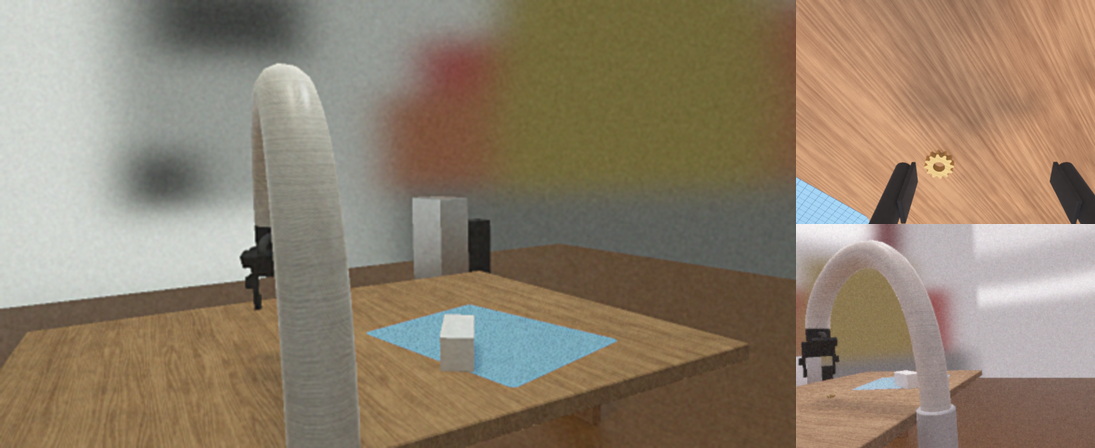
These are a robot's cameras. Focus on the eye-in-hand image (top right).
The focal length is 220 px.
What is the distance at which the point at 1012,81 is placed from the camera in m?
0.177

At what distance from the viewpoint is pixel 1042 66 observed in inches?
6.68

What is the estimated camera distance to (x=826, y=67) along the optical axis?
187 millimetres

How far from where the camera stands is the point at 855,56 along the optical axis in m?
0.181

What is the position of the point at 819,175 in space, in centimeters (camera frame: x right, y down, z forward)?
(-13.1, 6.7, 23.7)

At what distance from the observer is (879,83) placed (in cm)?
18.8

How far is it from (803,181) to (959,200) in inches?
6.57

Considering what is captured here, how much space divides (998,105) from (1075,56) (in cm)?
7.2

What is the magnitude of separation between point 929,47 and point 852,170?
0.492 ft

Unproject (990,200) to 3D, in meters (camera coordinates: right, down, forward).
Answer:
(0.050, 0.097, 0.232)

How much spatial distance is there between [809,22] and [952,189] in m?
0.196

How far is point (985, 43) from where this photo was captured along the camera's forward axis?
0.548 feet

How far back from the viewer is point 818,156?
22.6cm

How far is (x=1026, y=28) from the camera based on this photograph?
0.523 feet

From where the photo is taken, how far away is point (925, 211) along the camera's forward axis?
246 millimetres

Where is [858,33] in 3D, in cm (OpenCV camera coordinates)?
(-6.7, -6.1, 17.3)
